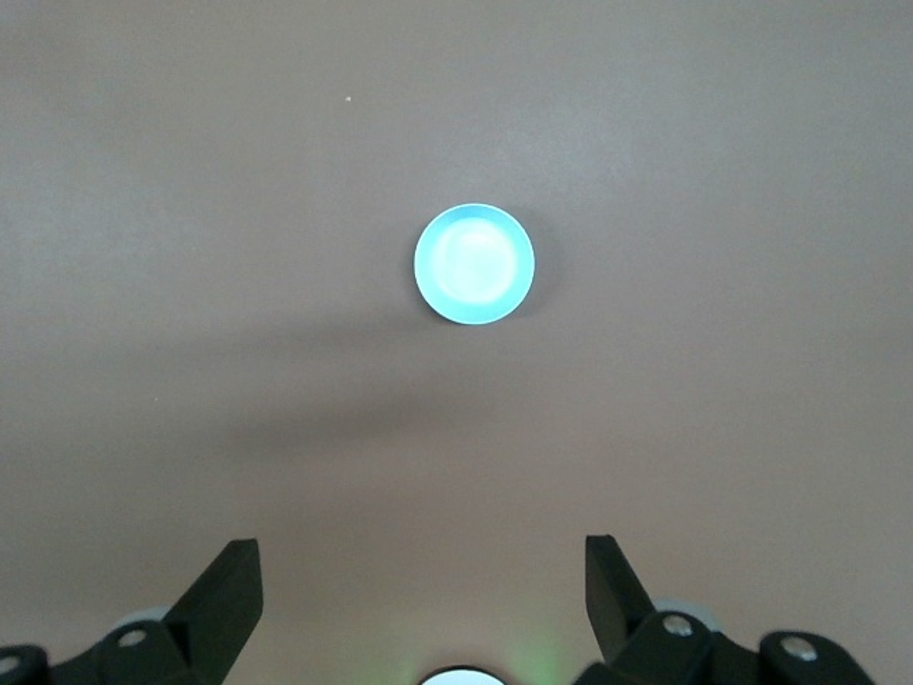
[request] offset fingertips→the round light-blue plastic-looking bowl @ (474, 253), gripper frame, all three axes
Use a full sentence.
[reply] Seen from the gripper's frame, the fingertips reach the round light-blue plastic-looking bowl @ (474, 253) by moving 3.0 cm to the right, 10.7 cm up and 43.5 cm forward.
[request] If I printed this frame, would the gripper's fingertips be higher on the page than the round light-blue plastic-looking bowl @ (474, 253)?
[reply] No.
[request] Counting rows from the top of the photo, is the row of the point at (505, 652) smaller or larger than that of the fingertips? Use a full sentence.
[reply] The row number is larger for the point at (505, 652).
